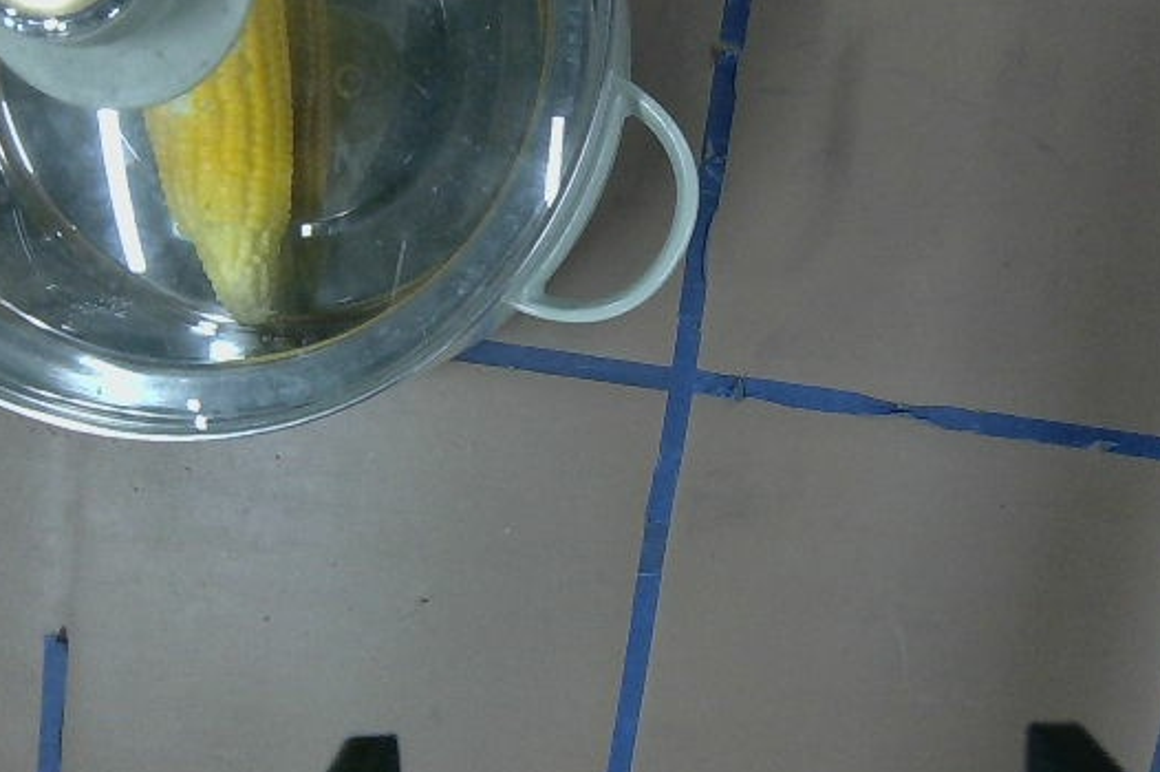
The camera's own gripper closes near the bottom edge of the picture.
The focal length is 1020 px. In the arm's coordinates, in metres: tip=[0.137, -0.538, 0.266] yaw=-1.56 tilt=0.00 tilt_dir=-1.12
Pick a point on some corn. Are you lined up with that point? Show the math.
Corn: pixel (221, 140)
Going straight down, the gripper lands at: (660, 463)
Offset right in the picture ≈ -0.137 m
Offset up in the picture ≈ 0.121 m
Picture right, in the arm's axes = (cos(yaw), sin(yaw)) = (cos(-1.56), sin(-1.56)) = (0.011, -1.000)
Picture up, in the arm's axes = (-sin(yaw), cos(yaw)) = (1.000, 0.011)
Move = offset right × picture right + offset up × picture up = -0.137 × (0.011, -1.000) + 0.121 × (1.000, 0.011) = (0.119, 0.138) m
Target = tip + move = (0.137, -0.538) + (0.119, 0.138) = (0.256, -0.400) m
Distance to move = √(0.119² + 0.138²) = 0.182 m
Lined up (within 0.02 m)? 0.182 ≥ 0.02, so no
